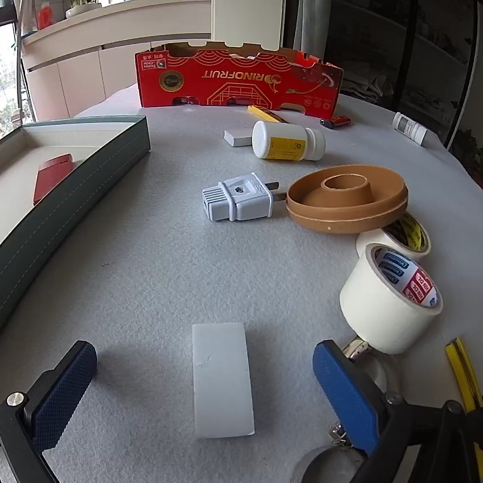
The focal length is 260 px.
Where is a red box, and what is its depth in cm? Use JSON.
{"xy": [213, 74], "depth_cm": 27.3}
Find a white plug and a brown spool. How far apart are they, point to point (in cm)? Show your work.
White plug: at (243, 197), depth ~ 15.4 cm
Brown spool: at (350, 199), depth ~ 12.9 cm
Gap across the image ~ 6.1 cm
Depth gap = 15.4 - 12.9 = 2.5 cm
Total distance = sqrt(gap across the image**2 + depth gap**2) = sqrt(6.1**2 + 2.5**2) = 6.6 cm
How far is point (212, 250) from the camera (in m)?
0.150
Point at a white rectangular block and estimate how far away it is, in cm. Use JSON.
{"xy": [222, 390], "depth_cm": 9.8}
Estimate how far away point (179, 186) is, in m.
0.188
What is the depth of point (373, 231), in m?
0.129
